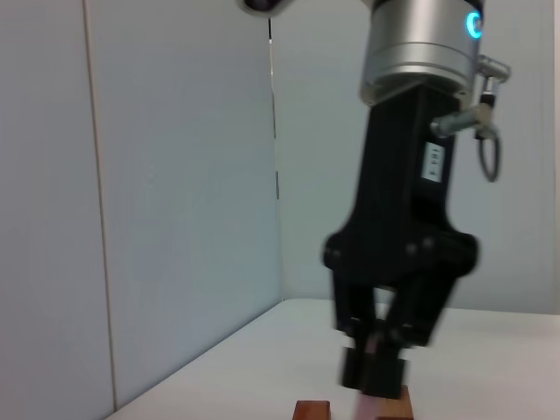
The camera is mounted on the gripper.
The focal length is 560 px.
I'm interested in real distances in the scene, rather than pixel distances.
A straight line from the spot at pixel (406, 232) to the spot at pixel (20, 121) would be 32.3 centimetres long.
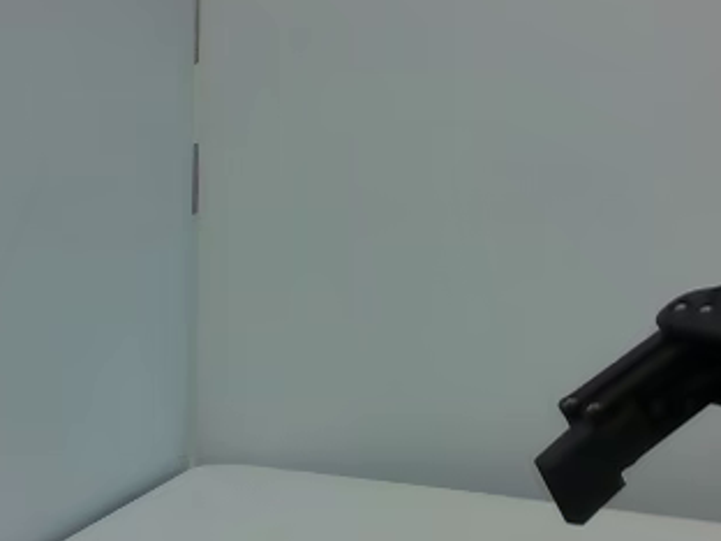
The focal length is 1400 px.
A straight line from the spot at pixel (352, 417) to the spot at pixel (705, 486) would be 21.7 centimetres long.
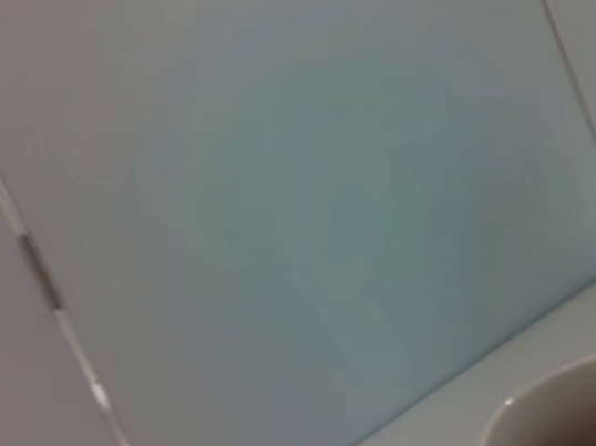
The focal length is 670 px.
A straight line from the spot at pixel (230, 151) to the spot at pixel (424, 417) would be 22.7 centimetres long.
